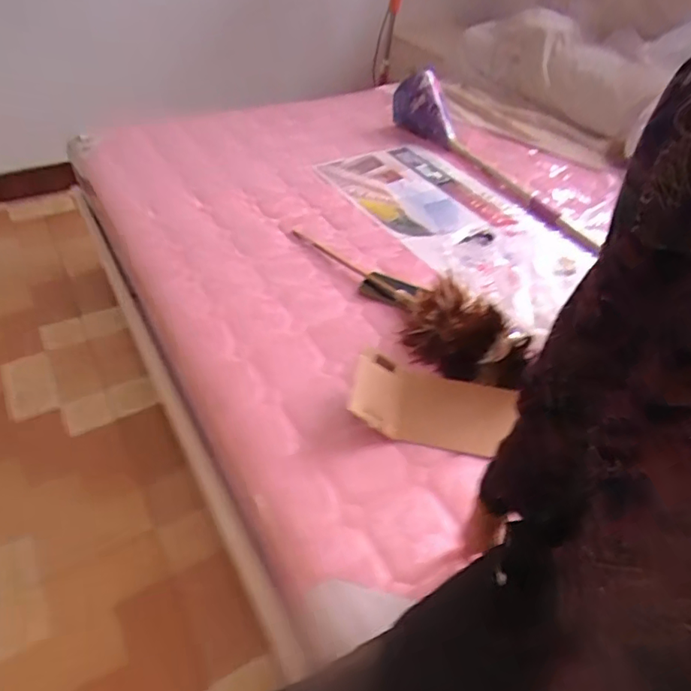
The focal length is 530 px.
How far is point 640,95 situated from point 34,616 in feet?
6.765

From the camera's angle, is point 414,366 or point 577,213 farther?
point 577,213

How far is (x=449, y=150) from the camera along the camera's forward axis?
1.516 metres

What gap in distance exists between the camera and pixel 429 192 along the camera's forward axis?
1334 mm

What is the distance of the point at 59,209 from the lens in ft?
5.790

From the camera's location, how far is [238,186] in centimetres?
122.6

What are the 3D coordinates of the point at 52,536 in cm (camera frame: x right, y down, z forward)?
(-64.8, 42.2, 117.8)

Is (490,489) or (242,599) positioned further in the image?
(242,599)

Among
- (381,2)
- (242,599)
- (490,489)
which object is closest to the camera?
(490,489)

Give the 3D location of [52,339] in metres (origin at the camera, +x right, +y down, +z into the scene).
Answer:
(-0.814, -0.016, 1.482)

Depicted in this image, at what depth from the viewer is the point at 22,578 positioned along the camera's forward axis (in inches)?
43.54

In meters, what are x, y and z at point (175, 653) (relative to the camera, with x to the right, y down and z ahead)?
(-0.330, 0.596, 1.033)

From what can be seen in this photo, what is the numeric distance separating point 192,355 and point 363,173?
720 mm

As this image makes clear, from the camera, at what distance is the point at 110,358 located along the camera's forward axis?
157.7 centimetres

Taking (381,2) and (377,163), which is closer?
(377,163)

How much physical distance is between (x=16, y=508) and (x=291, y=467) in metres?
0.800

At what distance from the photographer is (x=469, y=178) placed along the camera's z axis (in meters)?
1.433

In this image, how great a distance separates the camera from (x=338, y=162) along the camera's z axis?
55.12 inches

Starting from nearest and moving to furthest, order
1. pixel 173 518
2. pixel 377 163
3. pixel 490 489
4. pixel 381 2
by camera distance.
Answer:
1. pixel 490 489
2. pixel 173 518
3. pixel 377 163
4. pixel 381 2

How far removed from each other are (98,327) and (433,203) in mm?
1022

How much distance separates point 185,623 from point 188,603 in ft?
0.124

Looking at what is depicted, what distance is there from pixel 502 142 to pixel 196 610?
1.489 metres

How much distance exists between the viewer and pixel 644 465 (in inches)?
8.51
